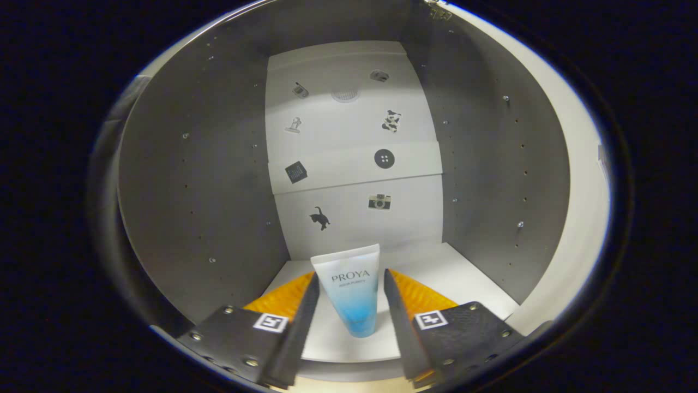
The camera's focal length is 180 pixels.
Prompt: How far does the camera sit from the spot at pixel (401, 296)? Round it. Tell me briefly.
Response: Around 0.10 m.

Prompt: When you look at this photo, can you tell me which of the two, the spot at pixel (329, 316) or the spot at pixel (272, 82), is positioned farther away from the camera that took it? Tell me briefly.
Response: The spot at pixel (272, 82) is farther.

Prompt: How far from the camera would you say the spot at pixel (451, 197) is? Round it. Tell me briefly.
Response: Approximately 0.32 m.

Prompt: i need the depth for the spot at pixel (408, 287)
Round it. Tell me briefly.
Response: Looks like 0.11 m.

